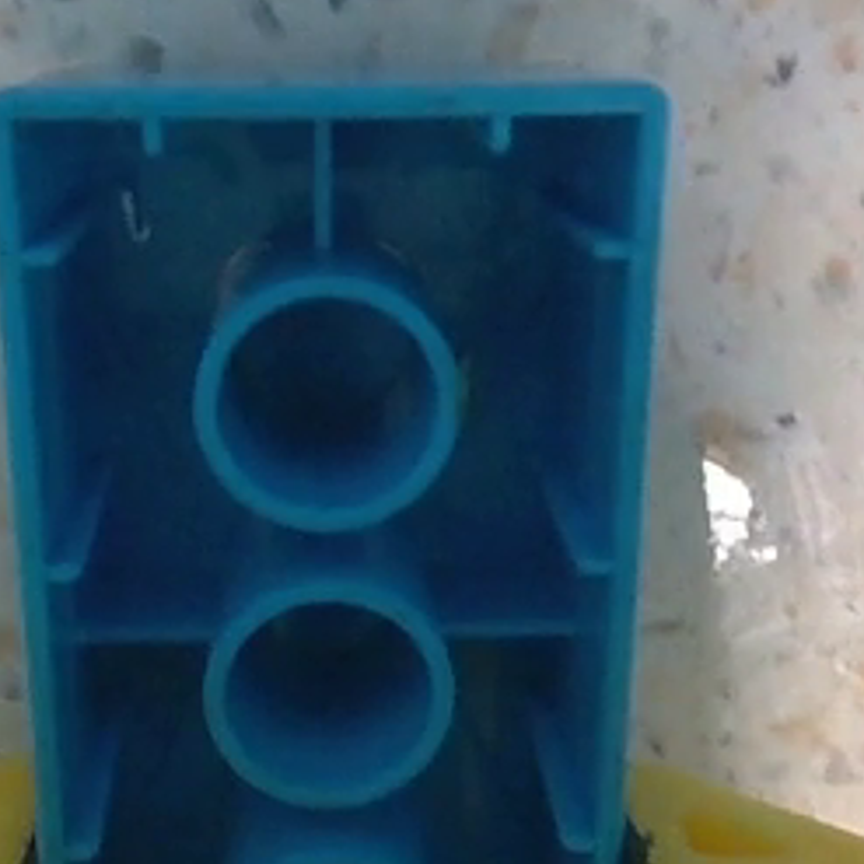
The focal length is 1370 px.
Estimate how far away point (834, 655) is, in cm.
9.7
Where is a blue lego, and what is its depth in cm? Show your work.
Pixel: (232, 585)
Edges: (26, 629), (631, 629)
Span in the image = 631 - 26 = 605 px
True span ~ 3.2 cm
Distance = focal length * true span / span in the image = 1370 * 3.2 / 605 = 7.2 cm
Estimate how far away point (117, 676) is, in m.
0.087
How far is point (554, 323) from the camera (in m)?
0.084
